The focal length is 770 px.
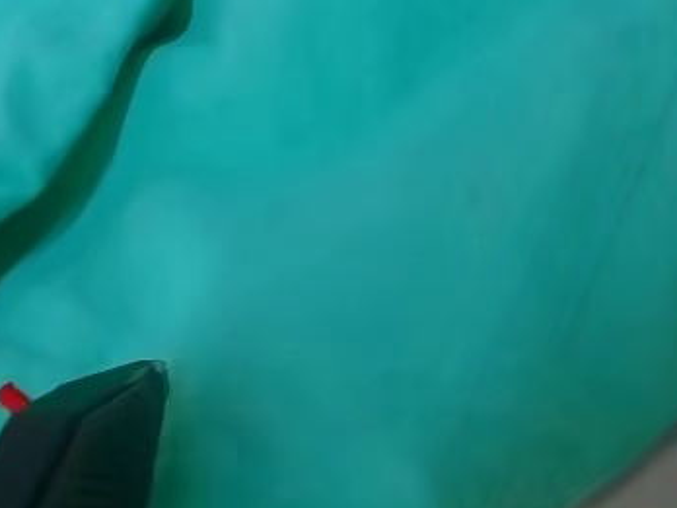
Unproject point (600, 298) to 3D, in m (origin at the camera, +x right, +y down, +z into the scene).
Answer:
(0.029, 0.005, 0.084)

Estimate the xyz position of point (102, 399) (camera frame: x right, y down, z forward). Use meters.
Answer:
(-0.026, 0.016, 0.083)

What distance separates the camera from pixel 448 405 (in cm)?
8.5

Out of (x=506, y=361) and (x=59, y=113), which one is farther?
(x=59, y=113)

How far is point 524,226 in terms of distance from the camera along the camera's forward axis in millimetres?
89

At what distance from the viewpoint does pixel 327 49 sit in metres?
0.120

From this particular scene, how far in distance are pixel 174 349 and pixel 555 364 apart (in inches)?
2.08

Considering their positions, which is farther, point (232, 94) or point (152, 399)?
point (232, 94)

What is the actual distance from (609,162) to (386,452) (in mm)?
42

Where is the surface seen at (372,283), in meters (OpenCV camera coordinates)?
(0.004, 0.004, 0.096)

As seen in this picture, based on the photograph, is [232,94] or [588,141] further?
[232,94]

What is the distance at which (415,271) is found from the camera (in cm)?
9.4

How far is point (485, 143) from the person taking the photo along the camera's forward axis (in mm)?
96

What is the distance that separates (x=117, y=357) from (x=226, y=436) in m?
0.026

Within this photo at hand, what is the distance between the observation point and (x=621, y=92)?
9.0 cm

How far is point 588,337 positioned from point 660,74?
0.032 meters

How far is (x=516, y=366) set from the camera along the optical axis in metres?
0.084

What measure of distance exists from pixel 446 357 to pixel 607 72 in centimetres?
3.9

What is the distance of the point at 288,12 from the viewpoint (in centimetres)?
12.4

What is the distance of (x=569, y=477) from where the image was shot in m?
0.083
